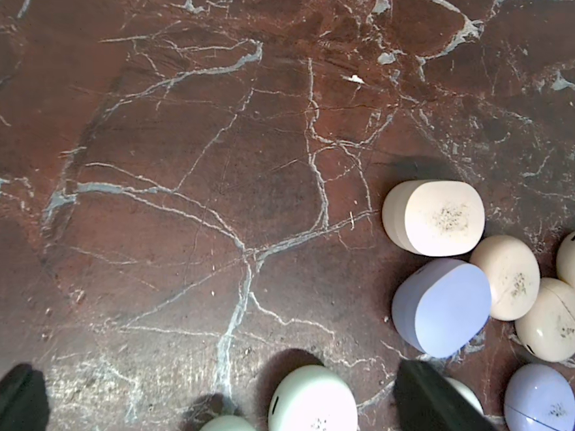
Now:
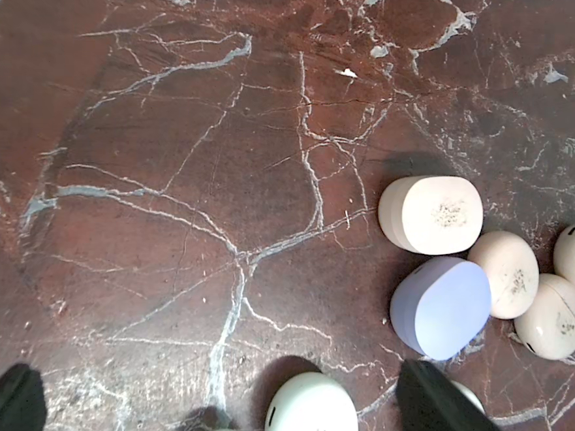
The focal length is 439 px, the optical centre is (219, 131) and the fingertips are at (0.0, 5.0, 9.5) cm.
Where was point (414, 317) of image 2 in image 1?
[414, 316]
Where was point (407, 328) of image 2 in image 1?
[407, 326]
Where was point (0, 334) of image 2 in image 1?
[23, 319]
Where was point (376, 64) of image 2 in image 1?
[383, 70]
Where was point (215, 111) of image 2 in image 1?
[226, 115]
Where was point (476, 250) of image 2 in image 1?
[477, 253]
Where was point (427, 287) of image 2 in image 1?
[427, 287]
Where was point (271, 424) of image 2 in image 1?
[274, 412]
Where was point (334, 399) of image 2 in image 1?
[335, 392]
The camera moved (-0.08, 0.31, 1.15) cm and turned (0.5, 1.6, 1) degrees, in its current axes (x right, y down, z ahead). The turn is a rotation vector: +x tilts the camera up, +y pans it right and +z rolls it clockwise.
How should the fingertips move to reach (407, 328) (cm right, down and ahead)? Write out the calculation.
Match in image 1: (407, 326)
Lens distortion: small
Corrected for the turn = (407, 326) rotated by (-0.5, -1.6, -1) degrees = (397, 325)
Disparity in x = 397 − 407 = -10 px
Pixels from centre = 397 − 219 = 178 px
Depth = (focal length × move right − pixels from centre × move ahead) ÷ disparity = (439 × (-0.08) − 178 × 1.15) ÷ (-10) = (-35.12 − 204.7) ÷ (-10) = -239.82 ÷ (-10) = 24.0 cm
Right of the camera ≈ 10.3 cm
Down from the camera ≈ 10.1 cm
Offset = (right, down, depth) − fingertips = (10.3, 10.1, 24.0) − (0.0, 5.0, 9.5) = (10.3, 5.1, 14.5) cm
Between the fingers? no
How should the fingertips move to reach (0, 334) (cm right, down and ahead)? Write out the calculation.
Match in image 1: (23, 319)
Lens distortion: small
Corrected for the turn = (23, 319) rotated by (-0.5, -1.6, -1) degrees = (11, 330)
Disparity in x = 11 − 0 = 11 px
Pixels from centre = 11 − 219 = -208 px
Depth = (focal length × move right − pixels from centre × move ahead) ÷ disparity = (439 × (-0.08) − (-208) × 1.15) ÷ 11 = (-35.12 − (-239.2)) ÷ 11 = 204.08 ÷ 11 = 18.6 cm
Right of the camera ≈ -9.2 cm
Down from the camera ≈ 8.0 cm
Offset = (right, down, depth) − fingertips = (-9.2, 8.0, 18.6) − (0.0, 5.0, 9.5) = (-9.2, 3.0, 9.1) cm
Between the fingers? no
